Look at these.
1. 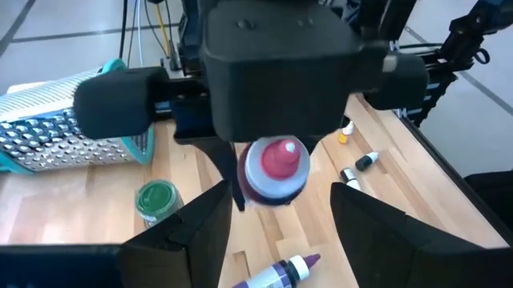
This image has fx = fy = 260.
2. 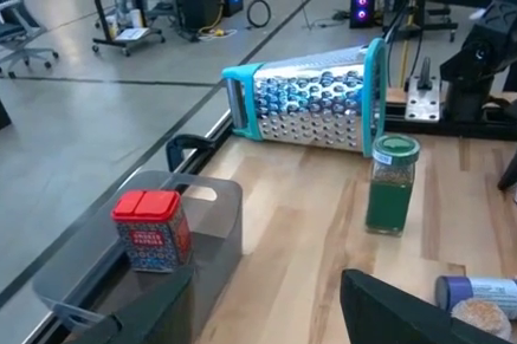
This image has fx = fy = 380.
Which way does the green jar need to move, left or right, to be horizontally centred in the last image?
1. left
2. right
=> 1
